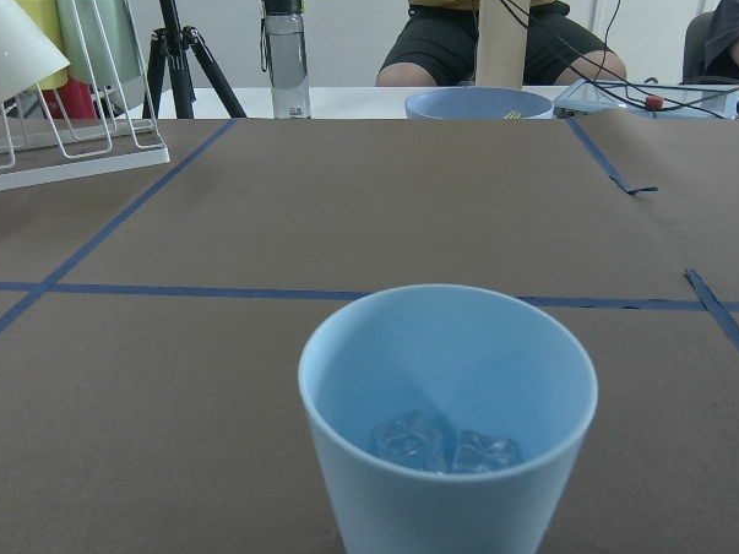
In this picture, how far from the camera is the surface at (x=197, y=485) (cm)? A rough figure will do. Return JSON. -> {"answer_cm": 23}
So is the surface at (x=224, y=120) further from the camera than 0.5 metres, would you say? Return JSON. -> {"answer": true}
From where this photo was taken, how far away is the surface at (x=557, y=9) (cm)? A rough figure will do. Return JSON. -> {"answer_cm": 154}
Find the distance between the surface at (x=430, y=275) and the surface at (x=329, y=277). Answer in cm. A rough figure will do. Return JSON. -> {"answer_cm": 7}
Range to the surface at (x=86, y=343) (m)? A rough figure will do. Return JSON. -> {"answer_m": 0.31}
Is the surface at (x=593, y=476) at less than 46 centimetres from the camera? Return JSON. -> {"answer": true}
